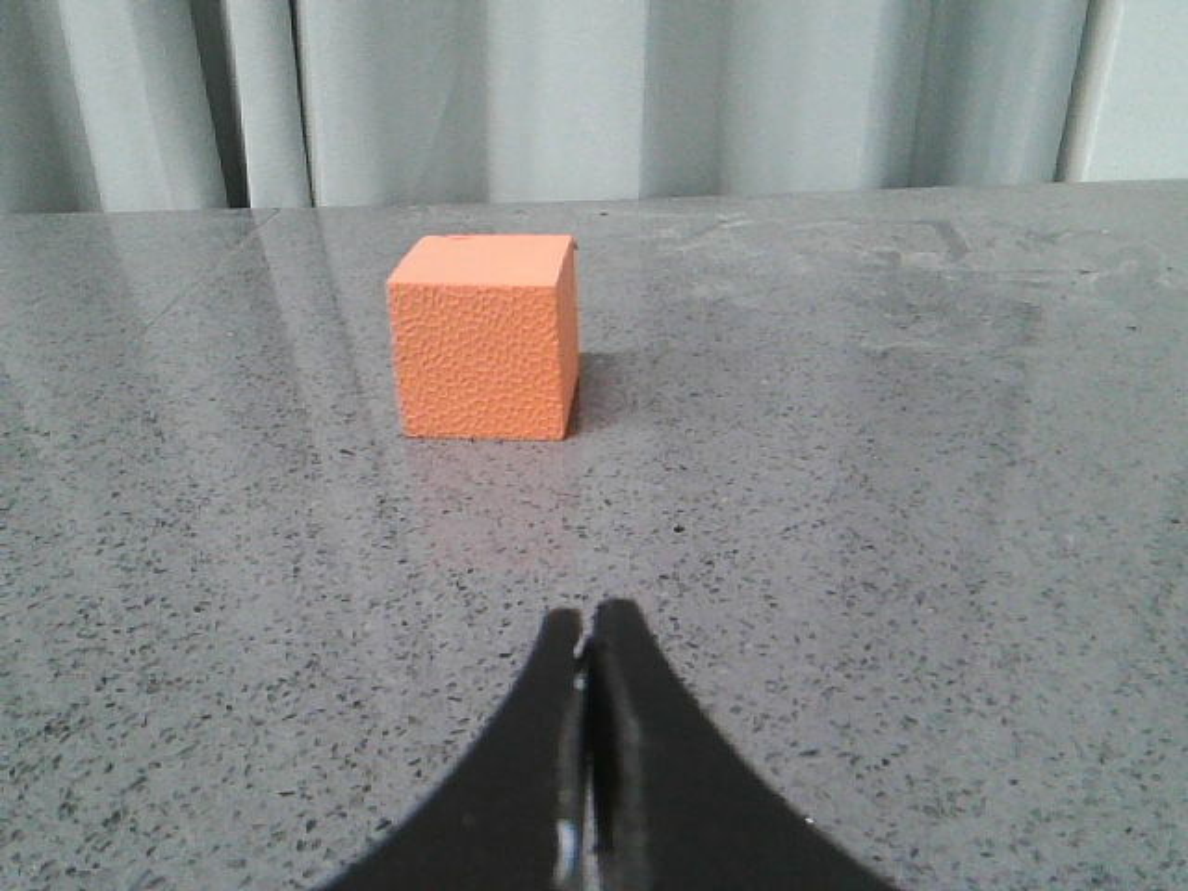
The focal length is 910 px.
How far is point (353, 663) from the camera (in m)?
0.23
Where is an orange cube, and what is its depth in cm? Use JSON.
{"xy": [483, 336], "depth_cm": 31.4}
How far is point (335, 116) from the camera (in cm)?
61.7
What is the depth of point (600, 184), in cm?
64.6
